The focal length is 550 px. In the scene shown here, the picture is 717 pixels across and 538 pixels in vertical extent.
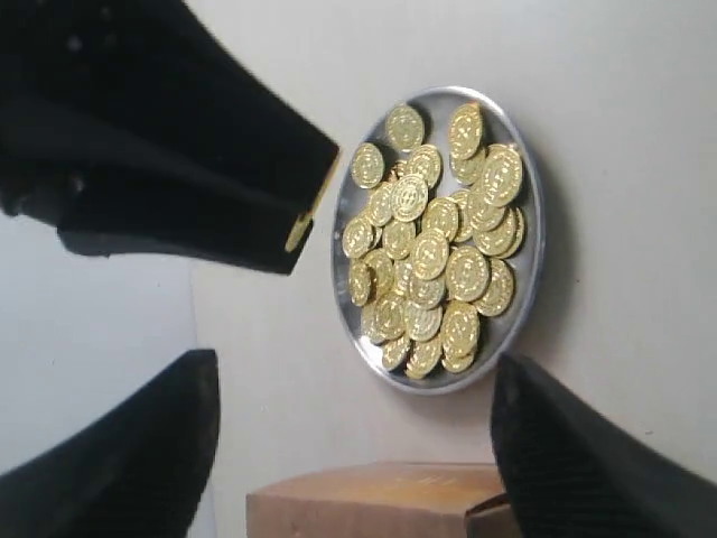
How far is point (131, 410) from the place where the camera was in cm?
8.7

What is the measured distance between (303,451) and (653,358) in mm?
327

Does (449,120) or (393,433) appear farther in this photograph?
(393,433)

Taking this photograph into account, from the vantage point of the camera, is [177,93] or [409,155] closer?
[177,93]

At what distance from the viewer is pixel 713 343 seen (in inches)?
9.35

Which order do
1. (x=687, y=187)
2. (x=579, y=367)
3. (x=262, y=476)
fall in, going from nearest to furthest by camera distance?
(x=687, y=187), (x=579, y=367), (x=262, y=476)

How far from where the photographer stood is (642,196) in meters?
0.267

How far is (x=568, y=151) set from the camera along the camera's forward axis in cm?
30.1

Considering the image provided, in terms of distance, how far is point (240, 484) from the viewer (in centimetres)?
58.3

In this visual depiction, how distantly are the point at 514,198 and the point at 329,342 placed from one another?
0.223 metres

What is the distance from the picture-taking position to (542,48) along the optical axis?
0.320m

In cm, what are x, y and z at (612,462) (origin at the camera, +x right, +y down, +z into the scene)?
(3.5, 3.0, 7.7)

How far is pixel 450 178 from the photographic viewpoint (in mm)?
369

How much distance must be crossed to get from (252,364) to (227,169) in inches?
18.43

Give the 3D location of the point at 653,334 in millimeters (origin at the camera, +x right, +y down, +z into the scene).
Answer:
(138, 42, 257)

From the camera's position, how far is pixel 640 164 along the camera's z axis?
0.883ft

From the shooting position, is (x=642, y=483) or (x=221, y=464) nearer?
(x=642, y=483)

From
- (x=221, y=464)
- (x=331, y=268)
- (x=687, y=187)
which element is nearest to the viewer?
(x=687, y=187)

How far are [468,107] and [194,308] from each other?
50.6 centimetres

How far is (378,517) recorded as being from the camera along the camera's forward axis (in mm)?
242

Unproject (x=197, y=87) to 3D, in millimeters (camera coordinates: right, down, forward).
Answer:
(-38, -38, 134)

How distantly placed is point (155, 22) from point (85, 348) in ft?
1.977
